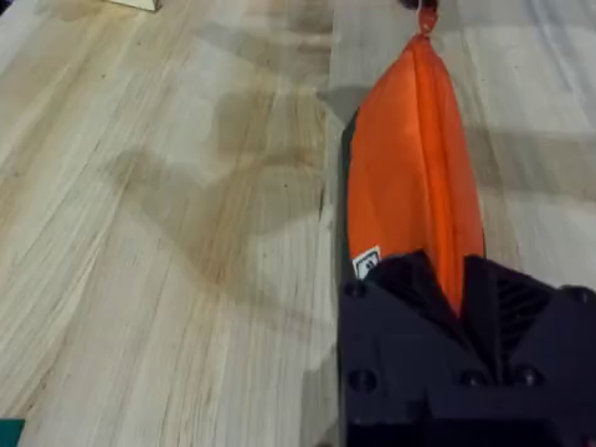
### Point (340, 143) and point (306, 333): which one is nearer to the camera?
Should be point (306, 333).

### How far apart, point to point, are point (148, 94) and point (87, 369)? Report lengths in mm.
roughly 231 millimeters

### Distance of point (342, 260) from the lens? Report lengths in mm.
Around 292 millimeters.

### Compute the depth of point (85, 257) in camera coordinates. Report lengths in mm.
291 millimeters.

